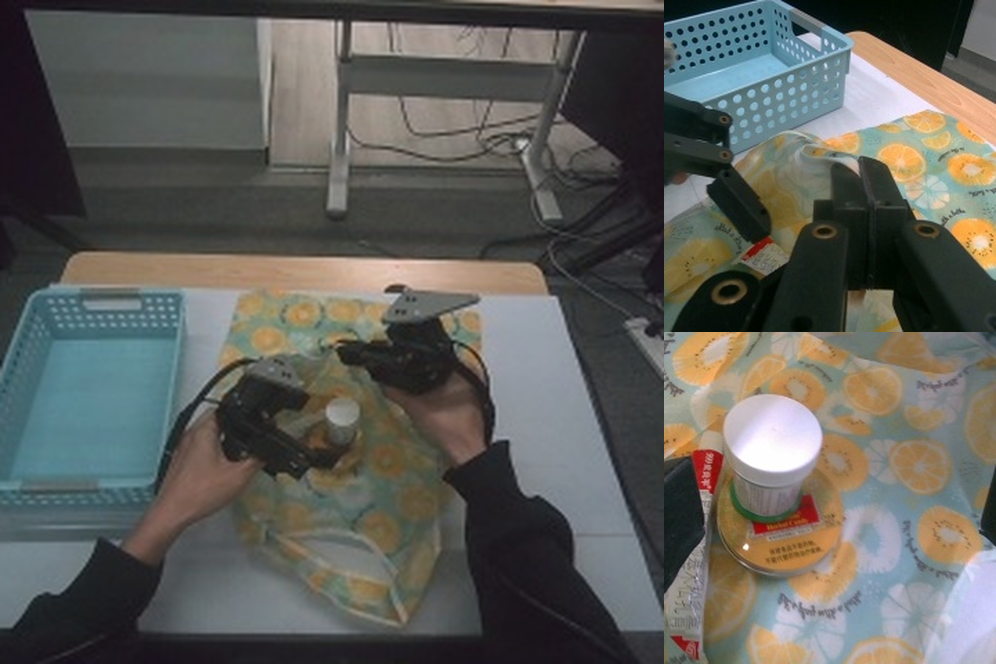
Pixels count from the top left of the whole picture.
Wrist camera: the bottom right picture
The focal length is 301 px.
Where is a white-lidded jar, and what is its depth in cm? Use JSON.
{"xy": [771, 442], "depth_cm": 12.2}
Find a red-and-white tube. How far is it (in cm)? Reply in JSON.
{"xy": [691, 587], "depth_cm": 15.3}
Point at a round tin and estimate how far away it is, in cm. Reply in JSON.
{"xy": [784, 545], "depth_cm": 15.8}
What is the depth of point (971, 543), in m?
0.205
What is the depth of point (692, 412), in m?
0.179
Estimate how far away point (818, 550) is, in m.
0.161
